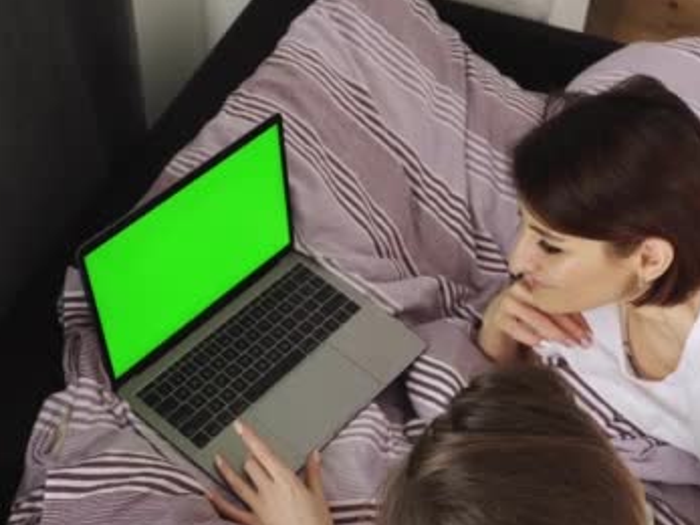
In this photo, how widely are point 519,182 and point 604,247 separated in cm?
10

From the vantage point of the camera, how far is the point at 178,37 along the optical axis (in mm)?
1809

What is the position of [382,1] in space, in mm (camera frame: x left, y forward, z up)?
(-45, 1564, 362)

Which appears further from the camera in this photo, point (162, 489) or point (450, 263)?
point (450, 263)

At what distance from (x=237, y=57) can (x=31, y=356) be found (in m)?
0.58

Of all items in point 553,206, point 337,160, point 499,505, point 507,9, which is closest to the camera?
point 499,505

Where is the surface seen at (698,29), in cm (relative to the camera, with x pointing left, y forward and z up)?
(-77, 248, 51)

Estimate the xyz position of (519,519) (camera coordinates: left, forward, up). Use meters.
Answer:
(-0.11, 0.70, -0.16)

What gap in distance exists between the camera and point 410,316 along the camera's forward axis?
53.1 inches

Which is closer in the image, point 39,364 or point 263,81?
point 39,364

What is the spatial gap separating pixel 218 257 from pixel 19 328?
0.23m

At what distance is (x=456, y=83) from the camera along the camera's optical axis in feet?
5.15

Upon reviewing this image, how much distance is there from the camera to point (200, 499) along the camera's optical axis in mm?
1079

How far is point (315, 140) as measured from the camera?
4.56 ft

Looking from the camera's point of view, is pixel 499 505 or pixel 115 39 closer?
pixel 499 505

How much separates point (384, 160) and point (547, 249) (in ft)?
1.28

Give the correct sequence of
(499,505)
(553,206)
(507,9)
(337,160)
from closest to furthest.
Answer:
(499,505) < (553,206) < (337,160) < (507,9)

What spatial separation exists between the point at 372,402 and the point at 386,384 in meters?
0.03

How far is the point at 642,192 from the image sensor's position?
3.35ft

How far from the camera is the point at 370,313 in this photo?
4.25 feet

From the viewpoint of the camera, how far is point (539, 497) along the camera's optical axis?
716mm

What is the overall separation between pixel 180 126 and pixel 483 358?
50 centimetres

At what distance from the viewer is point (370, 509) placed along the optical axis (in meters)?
1.12
